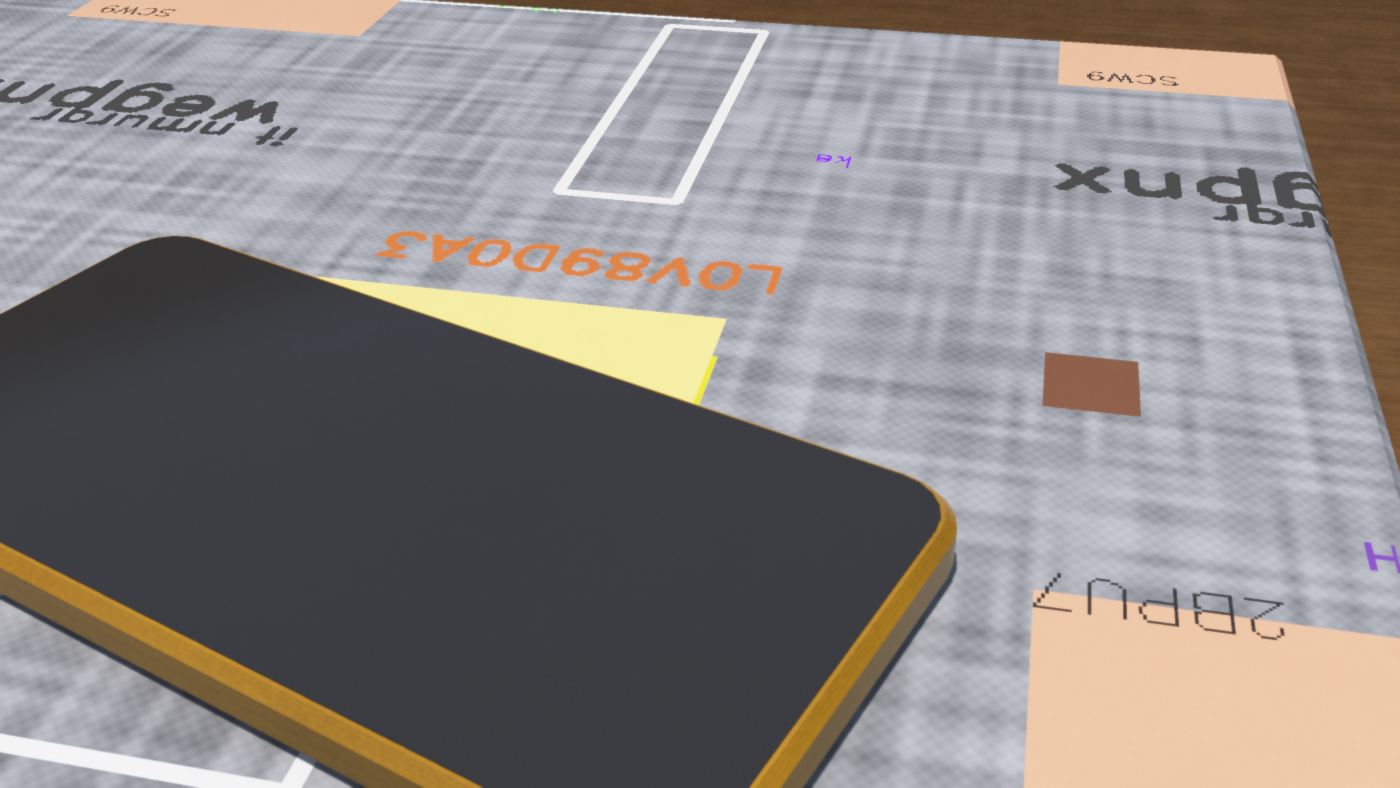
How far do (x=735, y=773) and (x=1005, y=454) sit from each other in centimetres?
7.3

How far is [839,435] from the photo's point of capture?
20.0 cm

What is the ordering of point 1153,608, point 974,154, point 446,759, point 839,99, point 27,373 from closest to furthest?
point 446,759, point 1153,608, point 27,373, point 974,154, point 839,99

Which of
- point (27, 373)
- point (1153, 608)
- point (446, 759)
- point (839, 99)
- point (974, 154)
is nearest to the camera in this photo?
point (446, 759)

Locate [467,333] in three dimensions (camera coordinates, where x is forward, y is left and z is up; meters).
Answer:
(0.208, 0.033, 0.009)

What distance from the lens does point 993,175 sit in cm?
26.7

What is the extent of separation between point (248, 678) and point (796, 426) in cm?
8.3

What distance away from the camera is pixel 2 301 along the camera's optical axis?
234 mm

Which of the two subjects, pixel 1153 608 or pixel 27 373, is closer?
pixel 1153 608

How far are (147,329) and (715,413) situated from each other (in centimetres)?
8.6

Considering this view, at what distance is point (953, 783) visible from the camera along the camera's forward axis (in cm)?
14.9

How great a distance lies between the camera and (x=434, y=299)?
23.2 centimetres

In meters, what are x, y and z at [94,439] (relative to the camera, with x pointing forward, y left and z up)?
(0.188, 0.079, -0.006)

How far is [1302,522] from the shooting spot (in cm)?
18.3

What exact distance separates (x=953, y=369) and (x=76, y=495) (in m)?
0.121

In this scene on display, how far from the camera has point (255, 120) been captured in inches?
11.50

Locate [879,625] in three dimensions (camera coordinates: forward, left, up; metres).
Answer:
(0.158, -0.020, -0.025)

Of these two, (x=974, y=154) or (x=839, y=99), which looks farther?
(x=839, y=99)

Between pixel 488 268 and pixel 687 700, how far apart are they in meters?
0.111

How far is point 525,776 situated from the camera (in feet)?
0.461

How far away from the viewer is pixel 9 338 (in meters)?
0.209

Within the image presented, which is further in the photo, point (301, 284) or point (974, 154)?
point (974, 154)

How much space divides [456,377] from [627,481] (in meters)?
0.034
